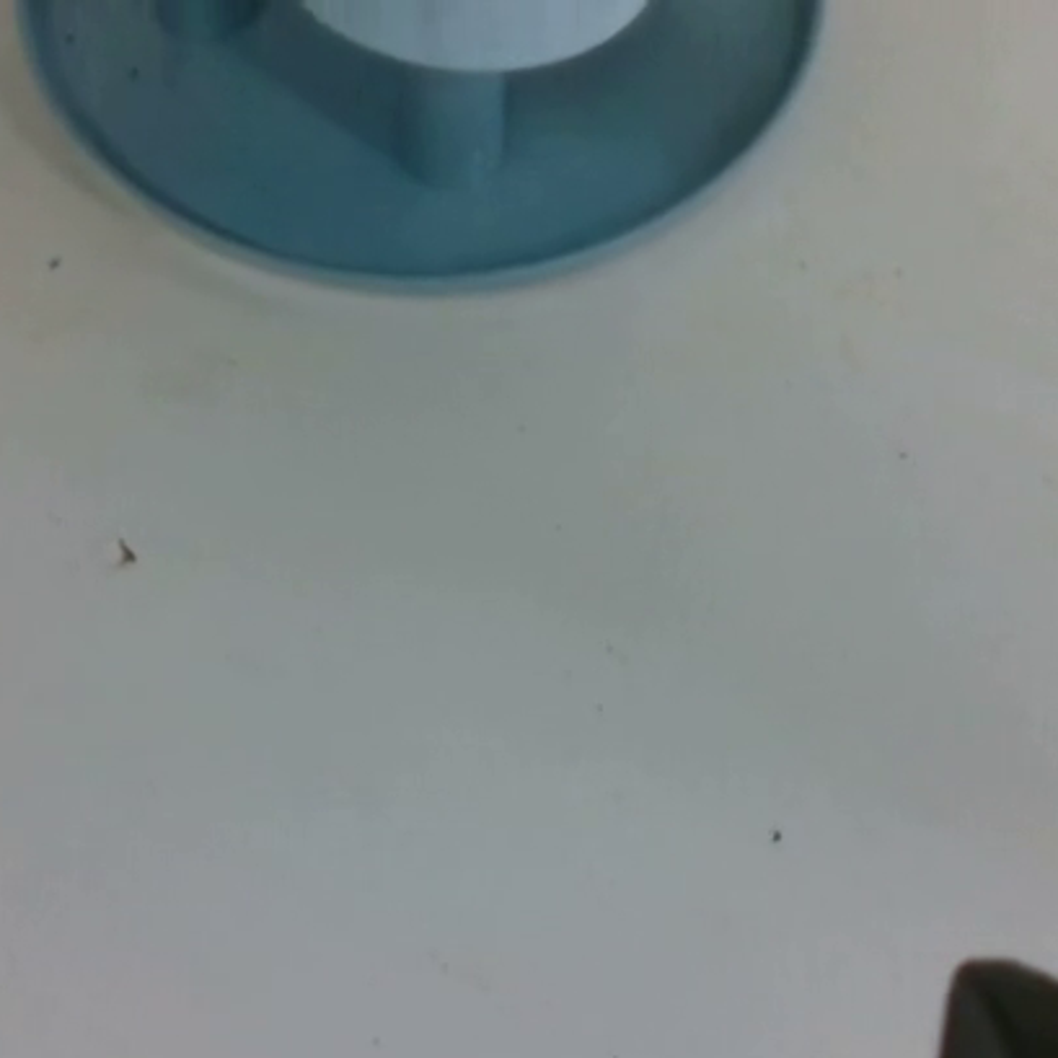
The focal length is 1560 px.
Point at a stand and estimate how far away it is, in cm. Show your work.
Location: (389, 210)
Opposite edges: (84, 142), (751, 142)
Size in pixels = 751 - 84 = 667 px
Physical size ≈ 15.1 cm
Distance = focal length * physical size / size in pixels = 1560 * 15.1 / 667 = 35.3 cm
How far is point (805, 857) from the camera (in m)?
0.297
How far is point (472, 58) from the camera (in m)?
0.284
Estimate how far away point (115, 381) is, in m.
0.339
